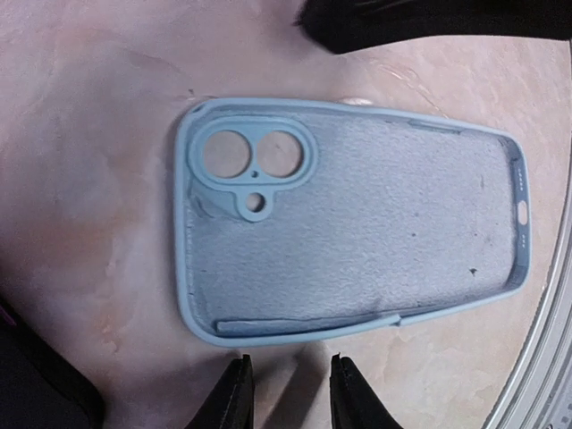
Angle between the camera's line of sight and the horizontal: 76°
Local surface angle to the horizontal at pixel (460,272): 0°
